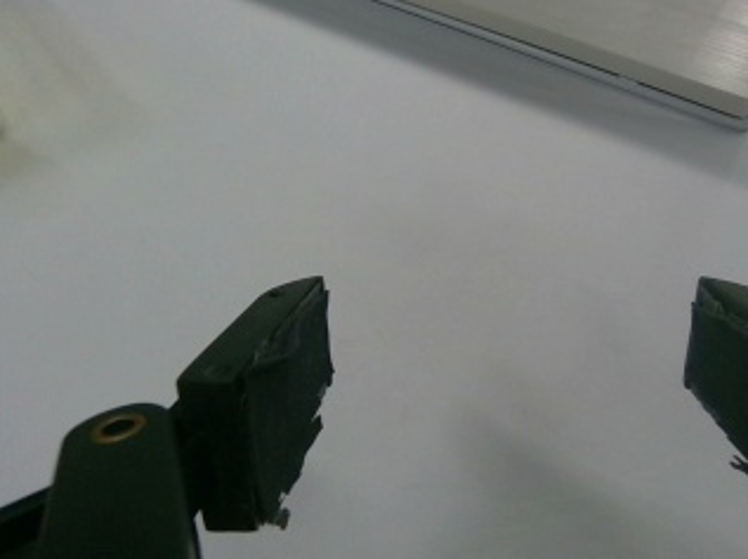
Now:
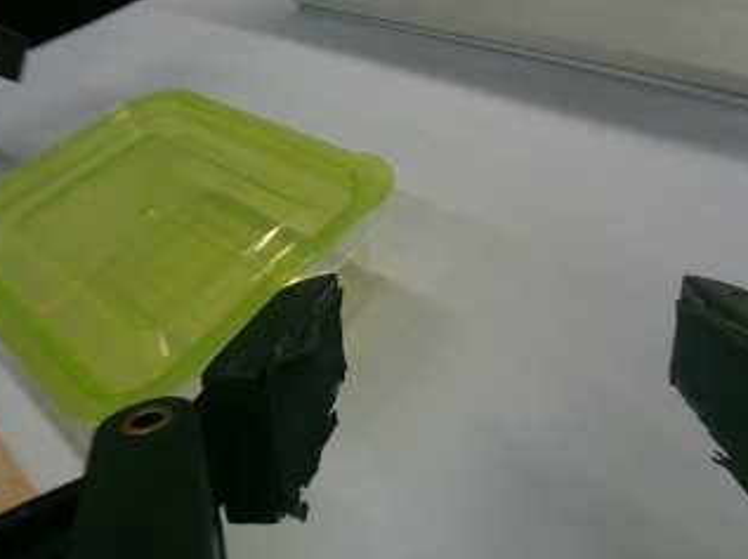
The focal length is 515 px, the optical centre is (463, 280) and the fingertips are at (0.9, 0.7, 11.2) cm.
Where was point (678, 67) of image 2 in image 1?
[554, 38]
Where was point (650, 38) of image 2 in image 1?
[529, 7]
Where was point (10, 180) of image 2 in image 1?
out of view
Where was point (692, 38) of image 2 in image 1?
[569, 13]
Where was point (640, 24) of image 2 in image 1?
out of view
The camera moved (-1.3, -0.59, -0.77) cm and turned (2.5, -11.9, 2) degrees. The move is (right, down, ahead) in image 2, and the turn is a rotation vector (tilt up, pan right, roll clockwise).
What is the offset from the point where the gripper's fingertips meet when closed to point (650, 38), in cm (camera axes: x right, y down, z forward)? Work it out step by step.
Same point in image 1: (529, 7)
Lens distortion: small
With the camera's turn undone = (529, 7) rotated by (-2.5, 11.9, -2) degrees = (630, 19)
Parallax in x = 630 - 650 = -20 px
Pixels from centre = 630 - 463 = 167 px
Depth = (focal length * move right - pixels from centre * move ahead) / parallax = (515 * (-1.3) - 167 * (-0.77)) / (-20) = (-669.5 - (-128.59)) / (-20) = -540.91 / (-20) = 27.0 cm
Right of the camera = (x - centre x) * depth / focal length = (650 - 463) * 27.0 / 515 = 9.8 cm
Down from the camera = (y - centre y) * depth / focal length = (38 - 280) * 27.0 / 515 = -12.7 cm
Offset = (right, down, depth) - fingertips = (9.8, -12.7, 27.0) - (0.9, 0.7, 11.2) = (8.9, -13.4, 15.8) cm
Is that point where the fingertips would close? no
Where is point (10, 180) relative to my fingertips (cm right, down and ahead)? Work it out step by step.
Same point in image 1: out of view, so can't triangulate
Estimated depth ~ 20.0 cm
Right of the camera ~ -17.8 cm
Down from the camera ~ -3.9 cm
Offset = (right, down, depth) - fingertips = (-17.8, -3.9, 20.0) - (0.9, 0.7, 11.2) = (-18.7, -4.6, 8.8) cm
Is that point where the fingertips would close? no
